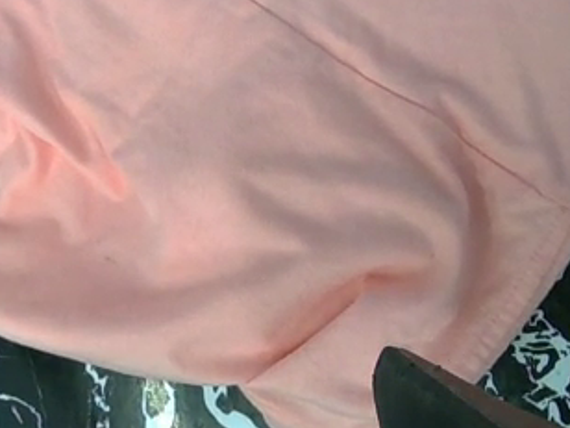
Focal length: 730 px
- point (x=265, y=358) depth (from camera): 11 inches
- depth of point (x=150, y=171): 12 inches
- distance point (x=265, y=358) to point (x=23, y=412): 7 inches
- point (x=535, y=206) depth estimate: 11 inches
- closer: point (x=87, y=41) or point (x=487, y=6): point (x=487, y=6)
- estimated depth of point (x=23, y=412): 15 inches
